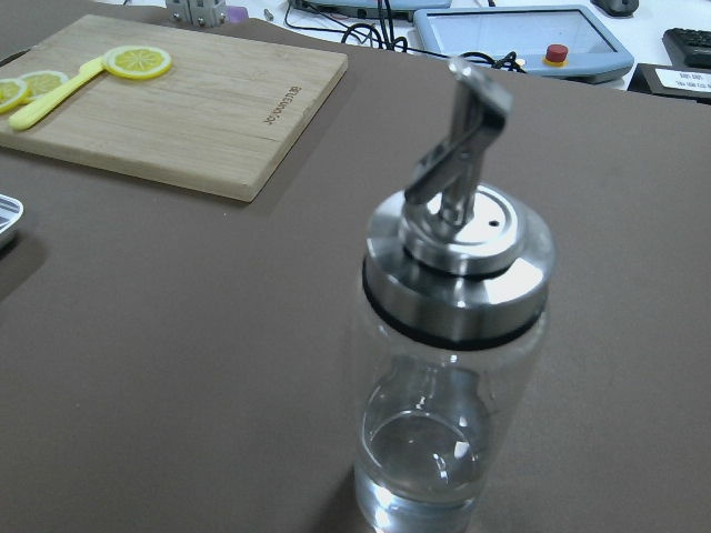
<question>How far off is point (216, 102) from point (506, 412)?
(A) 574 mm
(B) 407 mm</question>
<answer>B</answer>
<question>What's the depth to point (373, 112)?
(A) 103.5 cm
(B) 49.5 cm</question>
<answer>B</answer>
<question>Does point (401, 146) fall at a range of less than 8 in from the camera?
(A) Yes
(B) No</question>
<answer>B</answer>
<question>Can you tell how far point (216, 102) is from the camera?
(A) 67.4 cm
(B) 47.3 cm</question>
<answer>B</answer>
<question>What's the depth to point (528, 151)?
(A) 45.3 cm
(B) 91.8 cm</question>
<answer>A</answer>
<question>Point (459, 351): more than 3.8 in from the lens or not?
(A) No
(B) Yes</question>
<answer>B</answer>
